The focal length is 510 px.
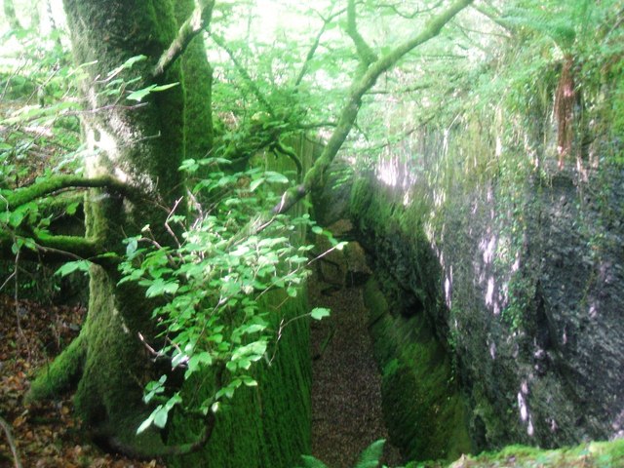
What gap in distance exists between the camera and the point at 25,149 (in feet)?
11.2

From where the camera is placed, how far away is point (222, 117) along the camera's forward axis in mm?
9125

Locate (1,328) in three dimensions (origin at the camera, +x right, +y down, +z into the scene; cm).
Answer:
(-379, 115, 623)

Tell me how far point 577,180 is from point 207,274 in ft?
10.2

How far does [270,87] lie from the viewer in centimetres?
670

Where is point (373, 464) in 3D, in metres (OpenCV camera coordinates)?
(0.64, 2.39, 5.29)

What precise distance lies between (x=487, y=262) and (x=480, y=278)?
0.34 m

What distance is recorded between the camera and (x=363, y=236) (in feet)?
53.7

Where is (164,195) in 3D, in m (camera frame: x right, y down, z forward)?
(-1.34, -0.35, 4.64)

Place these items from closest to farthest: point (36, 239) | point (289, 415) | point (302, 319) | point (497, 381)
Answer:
point (36, 239)
point (497, 381)
point (289, 415)
point (302, 319)

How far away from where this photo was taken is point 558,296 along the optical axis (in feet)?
15.4

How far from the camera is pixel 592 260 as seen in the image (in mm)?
4074

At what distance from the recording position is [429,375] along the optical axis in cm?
975

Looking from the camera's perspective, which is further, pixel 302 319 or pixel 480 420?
pixel 302 319

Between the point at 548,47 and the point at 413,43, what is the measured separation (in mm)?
1242

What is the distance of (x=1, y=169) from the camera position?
3.44 metres

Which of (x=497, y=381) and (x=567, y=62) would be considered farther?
(x=497, y=381)

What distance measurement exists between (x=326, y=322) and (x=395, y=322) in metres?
3.19

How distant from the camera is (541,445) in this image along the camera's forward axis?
16.9 feet

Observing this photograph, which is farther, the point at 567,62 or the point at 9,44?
the point at 9,44

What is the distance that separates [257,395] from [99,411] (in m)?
2.71

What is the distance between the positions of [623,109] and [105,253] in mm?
4010

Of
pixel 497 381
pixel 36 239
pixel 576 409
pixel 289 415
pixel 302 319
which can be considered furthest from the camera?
pixel 302 319
